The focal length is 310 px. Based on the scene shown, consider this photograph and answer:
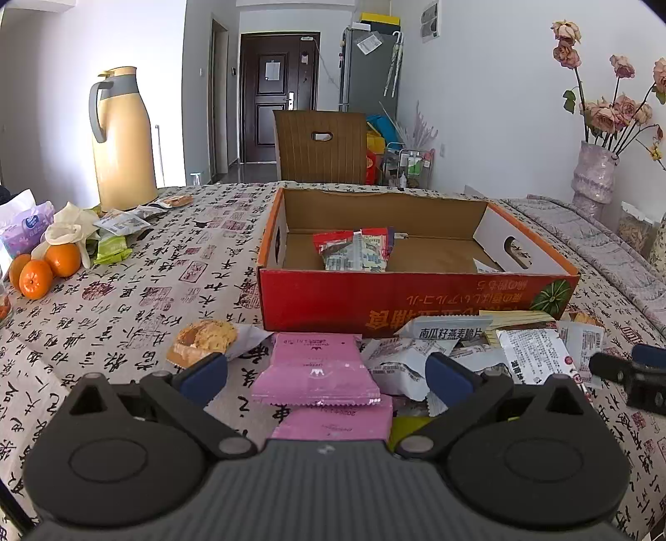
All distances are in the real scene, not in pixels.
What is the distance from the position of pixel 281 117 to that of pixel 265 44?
3793mm

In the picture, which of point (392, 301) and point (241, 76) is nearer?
point (392, 301)

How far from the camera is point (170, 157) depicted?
7.712 ft

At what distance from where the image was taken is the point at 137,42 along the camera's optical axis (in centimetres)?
171.3

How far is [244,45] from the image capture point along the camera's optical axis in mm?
3498

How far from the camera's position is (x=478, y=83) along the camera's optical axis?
1.257 m

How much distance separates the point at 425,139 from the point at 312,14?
314.7 centimetres

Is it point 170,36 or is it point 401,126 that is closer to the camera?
point 170,36

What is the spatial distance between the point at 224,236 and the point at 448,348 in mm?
349

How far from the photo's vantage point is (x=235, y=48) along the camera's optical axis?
3.366 m

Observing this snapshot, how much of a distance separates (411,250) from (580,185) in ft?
2.028

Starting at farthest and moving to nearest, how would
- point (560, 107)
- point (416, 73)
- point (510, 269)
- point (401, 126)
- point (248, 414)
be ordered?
point (401, 126), point (416, 73), point (560, 107), point (510, 269), point (248, 414)

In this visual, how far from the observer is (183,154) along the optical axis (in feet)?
7.749

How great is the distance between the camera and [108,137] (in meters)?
0.447

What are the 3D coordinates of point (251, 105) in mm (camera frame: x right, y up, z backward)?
(-1123, 2563, -4002)

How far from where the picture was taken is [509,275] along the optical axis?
0.773 feet

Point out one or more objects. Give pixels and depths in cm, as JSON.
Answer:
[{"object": "yellow thermos", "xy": [123, 142], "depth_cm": 47.0}, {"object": "red cardboard box", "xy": [416, 300], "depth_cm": 24.3}, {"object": "chair", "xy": [321, 146], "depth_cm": 114.7}, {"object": "calligraphy-print cloth", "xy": [137, 308], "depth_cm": 27.8}, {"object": "cookie packet", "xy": [206, 339], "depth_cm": 21.1}]

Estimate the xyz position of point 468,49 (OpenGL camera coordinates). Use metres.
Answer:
(0.796, 1.299, -1.275)
